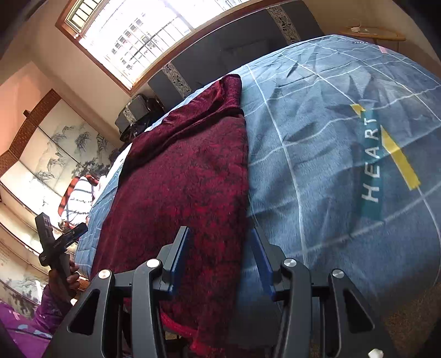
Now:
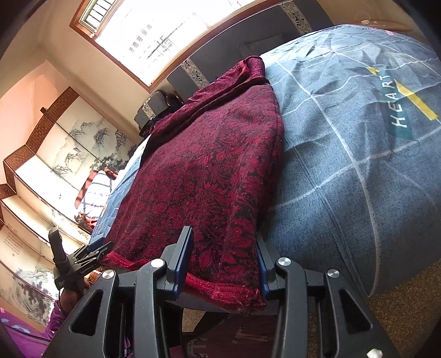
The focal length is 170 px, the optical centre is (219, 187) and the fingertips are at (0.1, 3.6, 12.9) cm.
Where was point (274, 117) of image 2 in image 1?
[239, 177]
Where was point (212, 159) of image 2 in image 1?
[178, 215]
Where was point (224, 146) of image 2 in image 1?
[190, 200]
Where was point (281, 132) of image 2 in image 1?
[244, 196]
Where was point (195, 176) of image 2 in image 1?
[165, 228]
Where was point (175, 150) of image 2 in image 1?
[148, 184]
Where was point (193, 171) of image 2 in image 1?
[163, 220]
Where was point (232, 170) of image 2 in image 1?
[196, 230]
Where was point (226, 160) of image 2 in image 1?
[192, 218]
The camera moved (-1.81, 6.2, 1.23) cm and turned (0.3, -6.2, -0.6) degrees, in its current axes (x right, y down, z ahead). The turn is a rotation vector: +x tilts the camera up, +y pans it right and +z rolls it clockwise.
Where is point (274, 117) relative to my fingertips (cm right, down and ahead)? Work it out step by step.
Match in image 1: (239, 177)
Lens distortion: too large to triangulate
Depth ≈ 15.8 cm
Right of the camera ≈ 5.6 cm
Down from the camera ≈ -7.1 cm
From the fingertips = (right, down, depth) - fingertips = (5.6, -7.1, 15.8) - (0.1, 3.6, 12.9) = (5.5, -10.7, 2.9) cm
Between the fingers? no
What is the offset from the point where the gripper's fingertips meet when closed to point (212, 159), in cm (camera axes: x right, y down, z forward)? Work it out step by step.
Match in image 1: (178, 215)
Lens distortion: small
Corrected for the turn = (178, 215) rotated by (-0.3, 6.2, 0.6) degrees = (197, 215)
Disparity in y = 215 - 159 = 56 px
Pixels from centre = 215 - 187 = 28 px
Depth = (focal length · move down - pixels from centre · move ahead) / disparity = (170 · 6.2 - 28 · 1.23) / 56 = (1054 - 34.44) / 56 = 1019.56 / 56 = 18.2 cm
Right of the camera = (x - centre x) · depth / focal length = (212 - 219) · 18.2 / 170 = -0.7 cm
Down from the camera = (y - centre y) · depth / focal length = (159 - 187) · 18.2 / 170 = -3.0 cm
From the fingertips = (right, down, depth) - fingertips = (-0.7, -3.0, 18.2) - (0.1, 3.6, 12.9) = (-0.8, -6.6, 5.3) cm
Between the fingers? no
